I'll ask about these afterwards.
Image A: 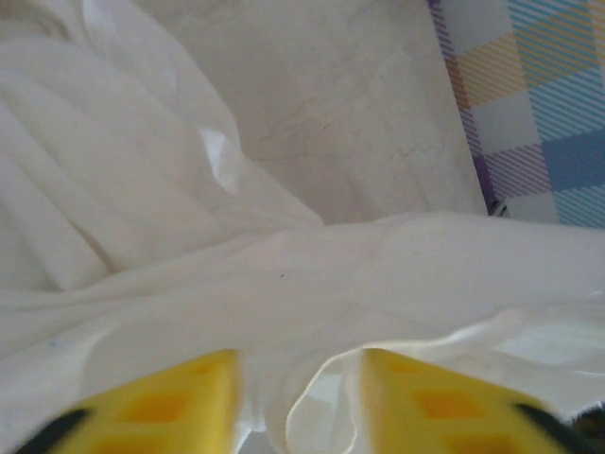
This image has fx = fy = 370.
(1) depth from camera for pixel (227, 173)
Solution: 24.7 centimetres or so.
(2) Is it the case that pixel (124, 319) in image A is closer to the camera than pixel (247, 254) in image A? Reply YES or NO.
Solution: YES
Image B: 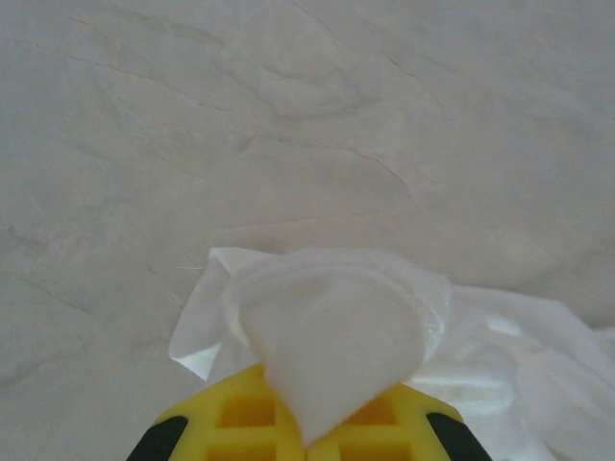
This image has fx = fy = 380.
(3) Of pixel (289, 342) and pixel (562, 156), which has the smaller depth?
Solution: Pixel (289, 342) is in front.
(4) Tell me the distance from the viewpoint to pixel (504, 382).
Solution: About 20.7 centimetres.
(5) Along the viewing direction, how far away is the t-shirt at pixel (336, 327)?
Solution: The camera is 7.1 centimetres from the t-shirt at pixel (336, 327).
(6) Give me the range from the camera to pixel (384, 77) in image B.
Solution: Roughly 22.8 centimetres.
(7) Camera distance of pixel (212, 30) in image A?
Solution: Somewhere near 29.0 centimetres.
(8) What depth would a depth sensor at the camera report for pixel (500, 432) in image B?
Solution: Somewhere near 20.9 centimetres.
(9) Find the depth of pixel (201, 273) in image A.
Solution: It's roughly 19.2 centimetres from the lens.
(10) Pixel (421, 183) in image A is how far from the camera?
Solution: Around 47.7 centimetres.
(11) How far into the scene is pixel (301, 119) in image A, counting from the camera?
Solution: 34.6 centimetres, roughly.
